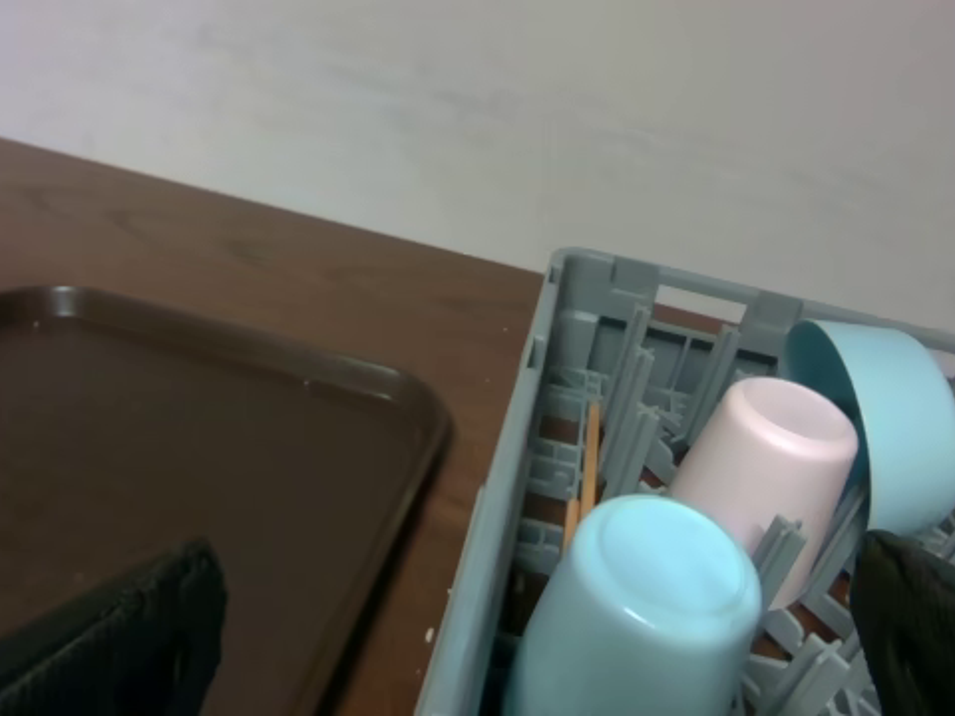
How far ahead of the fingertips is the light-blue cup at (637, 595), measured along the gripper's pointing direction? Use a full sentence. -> Along the tool axis, the light-blue cup at (637, 595) sits beyond the tool tip by 0.060 m.
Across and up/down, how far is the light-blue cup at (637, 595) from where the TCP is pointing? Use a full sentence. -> To center the light-blue cup at (637, 595) on the tool axis, the gripper moves 0.031 m to the right and 0.060 m down.
